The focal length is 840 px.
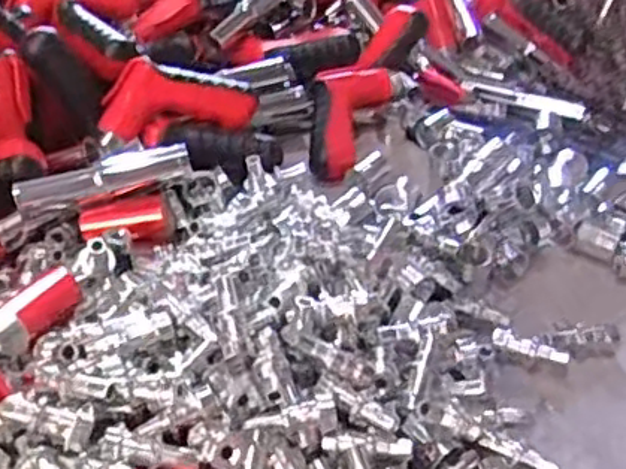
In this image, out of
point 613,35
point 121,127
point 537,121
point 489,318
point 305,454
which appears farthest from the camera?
point 613,35

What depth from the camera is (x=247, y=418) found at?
484 mm

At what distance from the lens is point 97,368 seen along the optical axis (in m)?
0.475

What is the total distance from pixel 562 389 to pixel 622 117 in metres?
0.371

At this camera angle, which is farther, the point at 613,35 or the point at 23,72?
the point at 613,35

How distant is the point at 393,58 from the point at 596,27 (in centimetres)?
24.1

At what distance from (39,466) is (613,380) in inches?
14.97

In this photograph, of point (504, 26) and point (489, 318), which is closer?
point (489, 318)

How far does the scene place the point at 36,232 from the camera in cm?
63.9

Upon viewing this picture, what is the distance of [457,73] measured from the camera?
890 mm

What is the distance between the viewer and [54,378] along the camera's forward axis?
46.2 centimetres

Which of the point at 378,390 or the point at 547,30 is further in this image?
the point at 547,30

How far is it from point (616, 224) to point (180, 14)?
0.455m

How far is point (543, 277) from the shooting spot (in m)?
0.668

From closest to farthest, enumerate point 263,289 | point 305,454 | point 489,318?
point 305,454, point 263,289, point 489,318

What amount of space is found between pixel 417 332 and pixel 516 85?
0.459 metres

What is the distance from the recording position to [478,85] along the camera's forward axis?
2.864 ft

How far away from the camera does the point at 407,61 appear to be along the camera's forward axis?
0.890m

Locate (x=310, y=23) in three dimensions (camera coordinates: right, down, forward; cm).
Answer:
(-0.3, -23.5, 93.4)

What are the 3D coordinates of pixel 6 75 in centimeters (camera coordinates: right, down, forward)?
(-23.8, -12.4, 65.3)

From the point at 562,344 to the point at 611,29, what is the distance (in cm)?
47.0

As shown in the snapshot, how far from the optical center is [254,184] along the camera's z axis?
2.170 feet

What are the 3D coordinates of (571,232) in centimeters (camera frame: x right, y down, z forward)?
(21.2, -0.2, 68.6)
